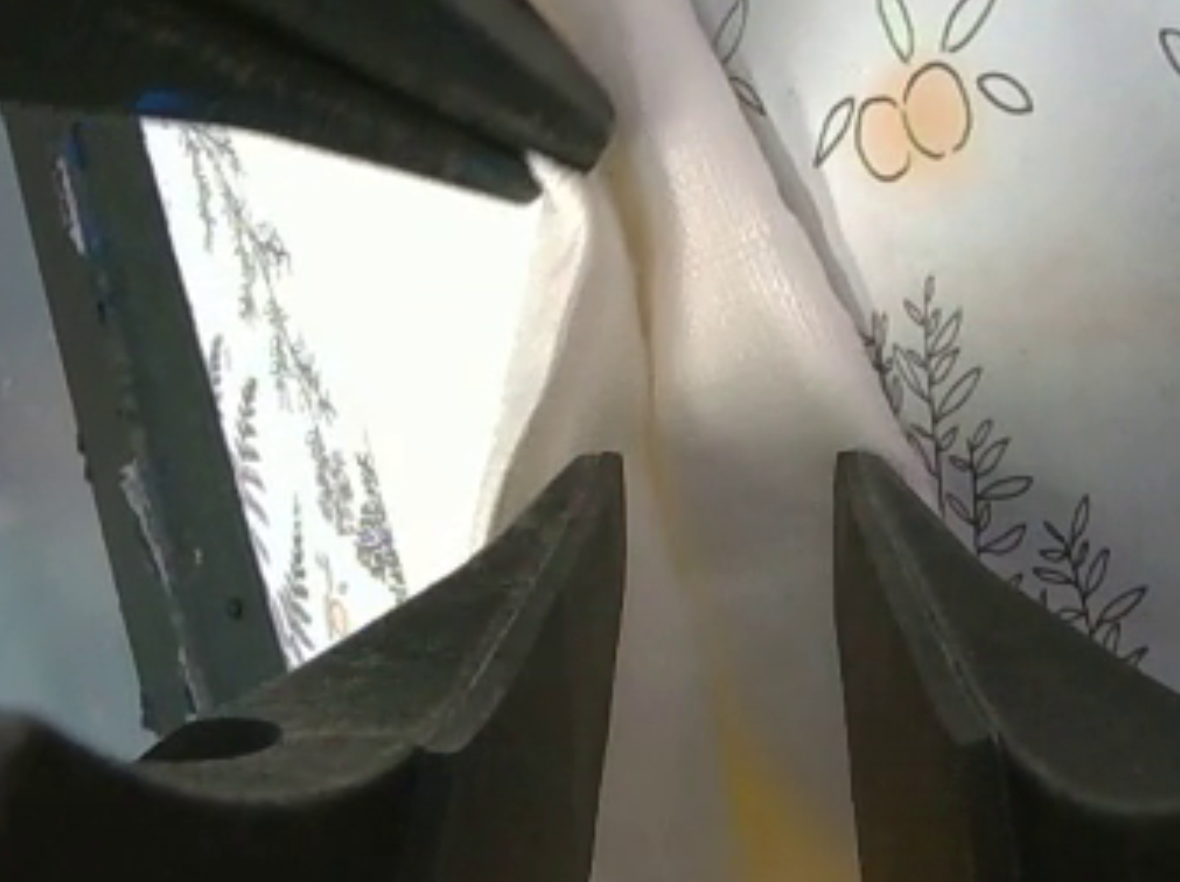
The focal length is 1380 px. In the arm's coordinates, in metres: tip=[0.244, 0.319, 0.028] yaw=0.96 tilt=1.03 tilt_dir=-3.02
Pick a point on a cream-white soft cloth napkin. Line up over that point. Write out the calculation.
Cream-white soft cloth napkin: pixel (688, 334)
Where the gripper would land: (773, 477)
Error right in the image ≈ -0.010 m
Error up in the image ≈ 0.015 m
Image right, in the arm's axes = (cos(yaw), sin(yaw)) = (cos(0.96), sin(0.96)) = (0.574, 0.819)
Image up, in the arm's axes = (-sin(yaw), cos(yaw)) = (-0.819, 0.574)
Move = error right × image right + error up × image up = -0.010 × (0.574, 0.819) + 0.015 × (-0.819, 0.574) = (-0.018, 0.000) m
Goal = tip + move = (0.244, 0.319) + (-0.018, 0.000) = (0.226, 0.319) m
Distance to move = √((-0.018)² + 0.000²) = 0.018 m
Lined up before moving (within 0.02 m)? 0.018 < 0.02, so yes
